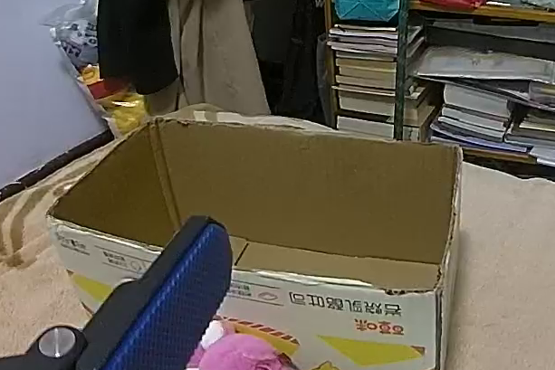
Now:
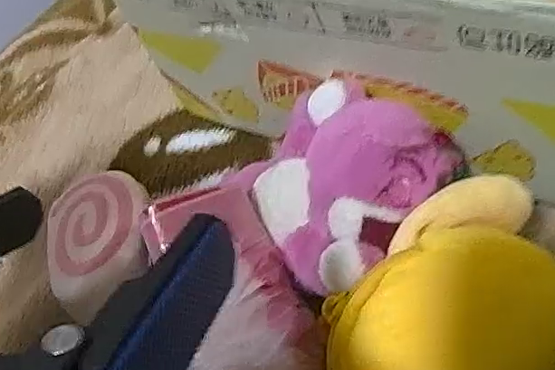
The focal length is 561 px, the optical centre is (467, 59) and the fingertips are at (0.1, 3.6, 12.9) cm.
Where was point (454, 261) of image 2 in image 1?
out of view
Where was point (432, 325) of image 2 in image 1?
out of view
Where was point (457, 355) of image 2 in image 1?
out of view
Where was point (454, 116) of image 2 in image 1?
[291, 345]
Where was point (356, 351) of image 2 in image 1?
out of view
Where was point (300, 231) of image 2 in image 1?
out of view
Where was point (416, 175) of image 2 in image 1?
out of view
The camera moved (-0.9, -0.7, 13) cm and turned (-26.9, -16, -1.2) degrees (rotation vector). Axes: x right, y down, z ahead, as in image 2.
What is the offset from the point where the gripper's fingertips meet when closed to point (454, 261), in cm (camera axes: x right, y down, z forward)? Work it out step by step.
In image 1: out of view, so can't triangulate
Depth by eye ≈ 15.5 cm
Right of the camera ≈ -0.4 cm
Down from the camera ≈ 5.9 cm
Offset = (right, down, depth) - fingertips = (-0.4, 5.9, 15.5) - (0.1, 3.6, 12.9) = (-0.5, 2.3, 2.6) cm
Between the fingers? no
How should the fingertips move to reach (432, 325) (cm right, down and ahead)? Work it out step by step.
In image 1: out of view, so can't triangulate
Depth by eye ≈ 14.6 cm
Right of the camera ≈ -1.0 cm
Down from the camera ≈ 7.5 cm
Offset = (right, down, depth) - fingertips = (-1.0, 7.5, 14.6) - (0.1, 3.6, 12.9) = (-1.1, 3.9, 1.7) cm
Between the fingers? no
